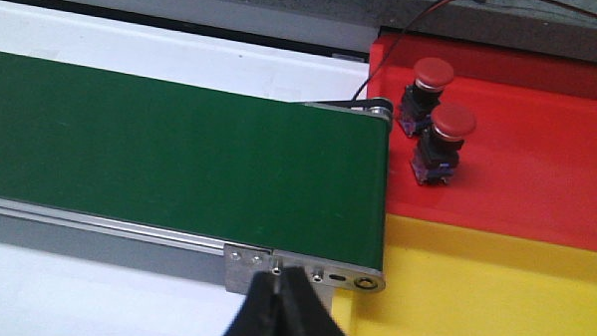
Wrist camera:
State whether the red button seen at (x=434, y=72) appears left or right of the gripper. Right.
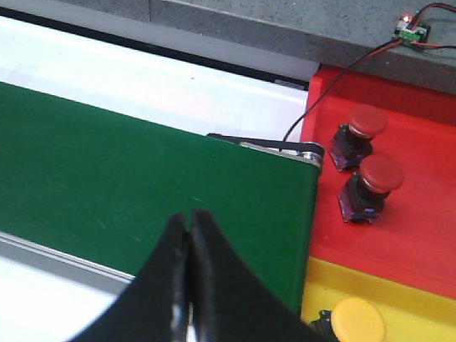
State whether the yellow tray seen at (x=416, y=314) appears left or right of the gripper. Right.
